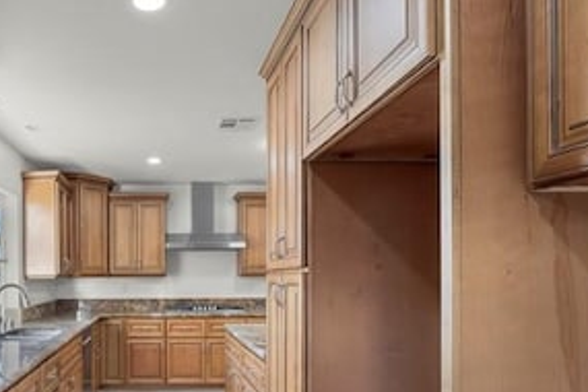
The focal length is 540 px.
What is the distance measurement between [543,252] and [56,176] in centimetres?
502

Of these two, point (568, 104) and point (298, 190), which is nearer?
point (568, 104)

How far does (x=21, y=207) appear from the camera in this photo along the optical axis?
512 centimetres

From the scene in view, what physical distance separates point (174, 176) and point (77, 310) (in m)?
2.08

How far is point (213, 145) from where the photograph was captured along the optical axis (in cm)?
525

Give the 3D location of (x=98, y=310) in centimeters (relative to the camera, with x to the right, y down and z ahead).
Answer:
(-245, 142, 628)

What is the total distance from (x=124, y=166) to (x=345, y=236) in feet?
13.4

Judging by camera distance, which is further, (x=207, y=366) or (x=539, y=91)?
(x=207, y=366)

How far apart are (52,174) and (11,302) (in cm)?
146

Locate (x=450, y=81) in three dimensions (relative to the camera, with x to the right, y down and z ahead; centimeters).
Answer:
(31, -23, 134)

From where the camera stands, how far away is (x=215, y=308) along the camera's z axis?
6.76m

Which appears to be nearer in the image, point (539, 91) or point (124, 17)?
point (539, 91)

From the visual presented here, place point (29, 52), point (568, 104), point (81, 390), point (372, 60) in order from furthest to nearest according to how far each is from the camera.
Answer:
1. point (81, 390)
2. point (29, 52)
3. point (372, 60)
4. point (568, 104)

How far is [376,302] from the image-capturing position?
2369 mm

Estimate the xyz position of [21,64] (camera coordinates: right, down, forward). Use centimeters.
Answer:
(-159, -78, 301)

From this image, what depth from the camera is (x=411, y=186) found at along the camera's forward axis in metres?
2.49

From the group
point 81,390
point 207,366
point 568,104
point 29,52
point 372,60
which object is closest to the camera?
point 568,104

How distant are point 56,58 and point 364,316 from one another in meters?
2.19

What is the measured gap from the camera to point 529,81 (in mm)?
1351

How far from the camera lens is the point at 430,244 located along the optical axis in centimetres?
248

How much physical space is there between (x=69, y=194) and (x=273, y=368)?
3.91 meters

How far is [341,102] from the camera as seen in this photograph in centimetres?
196

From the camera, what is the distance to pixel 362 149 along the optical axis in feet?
7.56
